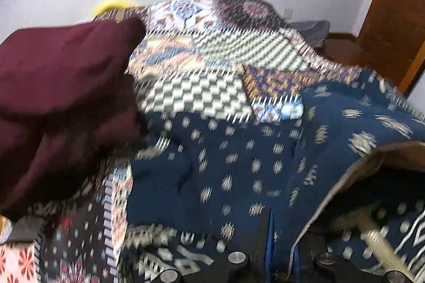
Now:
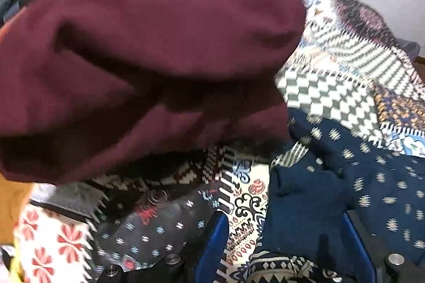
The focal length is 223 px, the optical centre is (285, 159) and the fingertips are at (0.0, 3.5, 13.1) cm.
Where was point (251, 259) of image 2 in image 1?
[125, 235]
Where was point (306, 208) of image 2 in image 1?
[156, 186]
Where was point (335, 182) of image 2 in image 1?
[180, 159]
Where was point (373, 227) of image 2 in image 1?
[214, 187]
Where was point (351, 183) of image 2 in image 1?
[195, 156]
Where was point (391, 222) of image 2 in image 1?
[227, 178]
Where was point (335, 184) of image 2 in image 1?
[180, 161]
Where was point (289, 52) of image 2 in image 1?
[113, 72]
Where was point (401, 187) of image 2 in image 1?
[248, 148]
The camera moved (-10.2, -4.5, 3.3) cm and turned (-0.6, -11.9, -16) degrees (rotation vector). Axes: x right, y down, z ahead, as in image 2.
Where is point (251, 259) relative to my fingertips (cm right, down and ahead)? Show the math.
Same point in image 1: (125, 235)
Lens distortion: too large to triangulate
Depth ≈ 15.5 cm
Right of the camera ≈ -2.6 cm
Down from the camera ≈ 7.6 cm
From the fingertips = (right, down, depth) − fingertips = (-2.6, 7.6, 15.5) − (0.0, 3.5, 13.1) = (-2.6, 4.1, 2.4) cm
Between the fingers? no
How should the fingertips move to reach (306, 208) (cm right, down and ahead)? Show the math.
Same point in image 1: (156, 186)
Lens distortion: too large to triangulate
Depth ≈ 17.7 cm
Right of the camera = (x − centre x) × depth ÷ focal length = (306 − 285) × 17.7 ÷ 223 = 1.7 cm
Down from the camera = (y − centre y) × depth ÷ focal length = (208 − 159) × 17.7 ÷ 223 = 3.9 cm
From the fingertips = (right, down, depth) − fingertips = (1.7, 3.9, 17.7) − (0.0, 3.5, 13.1) = (1.7, 0.4, 4.6) cm
Between the fingers? no
